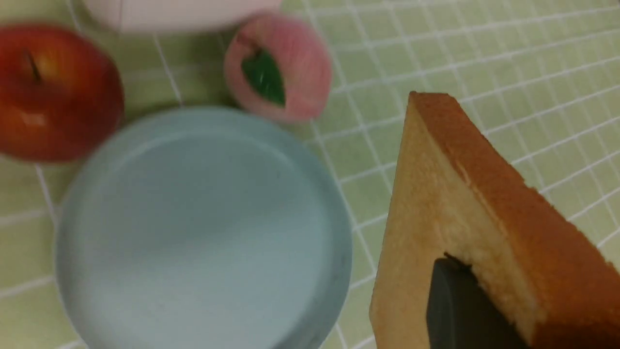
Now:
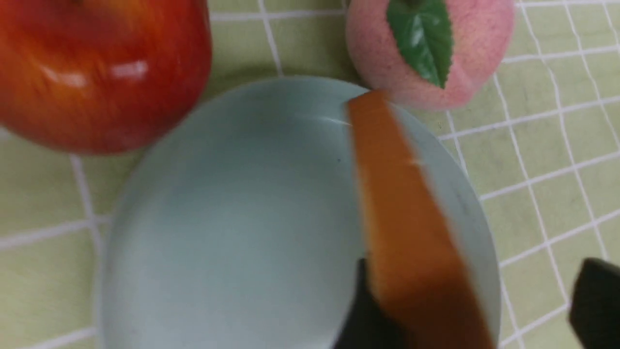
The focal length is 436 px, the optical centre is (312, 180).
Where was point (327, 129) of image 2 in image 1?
[217, 141]
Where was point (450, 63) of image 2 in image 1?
[285, 91]
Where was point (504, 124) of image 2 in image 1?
[360, 128]
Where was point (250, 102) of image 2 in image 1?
[158, 127]
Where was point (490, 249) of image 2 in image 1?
[349, 216]
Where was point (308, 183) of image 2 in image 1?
[207, 179]
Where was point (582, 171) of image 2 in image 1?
hidden
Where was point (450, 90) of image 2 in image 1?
[293, 108]
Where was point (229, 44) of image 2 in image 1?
[143, 89]
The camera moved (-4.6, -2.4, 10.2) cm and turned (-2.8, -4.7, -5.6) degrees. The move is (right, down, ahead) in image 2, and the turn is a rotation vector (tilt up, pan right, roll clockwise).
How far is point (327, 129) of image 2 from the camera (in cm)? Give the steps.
Match in image 1: (217, 141)
Lens distortion: small
With the camera's turn undone = (217, 141) rotated by (2.8, 4.7, 5.6) degrees = (259, 113)
Shift in x = 259 − 327 = -68 px
Pixels from centre = 259 − 312 = -53 px
Depth = (focal length × move right − pixels from centre × move ahead) / shift = (436 × (-4.6) − (-53) × 10.2) / (-68) = (-2005.6 − (-540.6)) / (-68) = -1465 / (-68) = 21.5 cm
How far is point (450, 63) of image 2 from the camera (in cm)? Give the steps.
Match in image 1: (285, 91)
Lens distortion: small
With the camera's turn undone = (285, 91) rotated by (2.8, 4.7, 5.6) degrees = (331, 68)
Shift in x = 331 − 450 = -119 px
Pixels from centre = 331 − 312 = 19 px
Depth = (focal length × move right − pixels from centre × move ahead) / shift = (436 × (-4.6) − 19 × 10.2) / (-119) = (-2005.6 − 193.8) / (-119) = -2199.4 / (-119) = 18.5 cm
